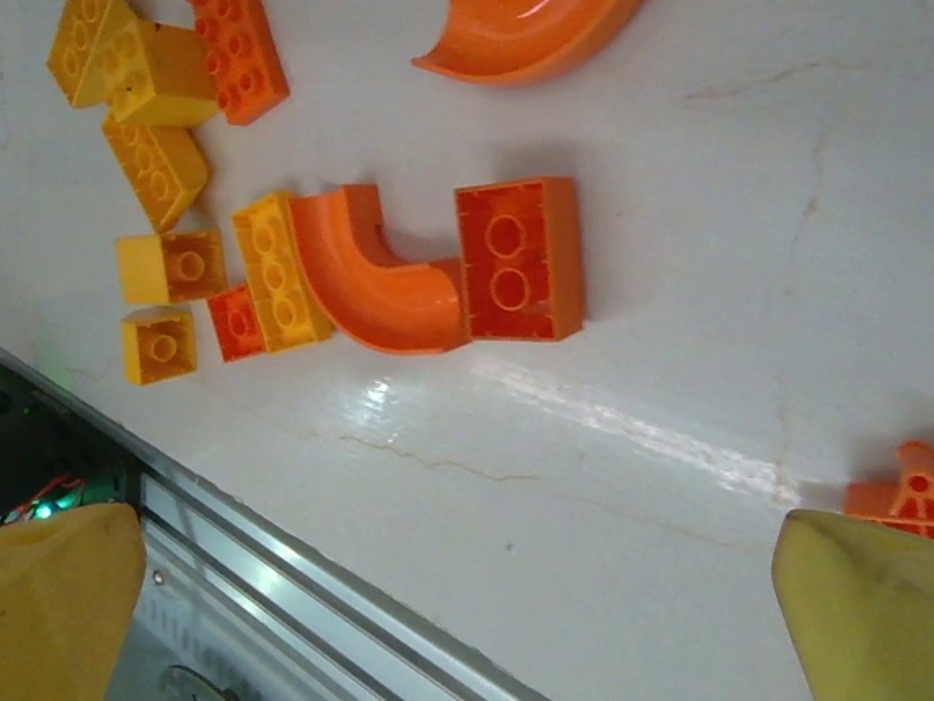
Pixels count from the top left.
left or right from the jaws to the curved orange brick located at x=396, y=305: left
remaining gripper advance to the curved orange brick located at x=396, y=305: 14.1 cm
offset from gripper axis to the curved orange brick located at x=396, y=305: left by 2.2 cm and down by 3.2 cm
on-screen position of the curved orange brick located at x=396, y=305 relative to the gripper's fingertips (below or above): above
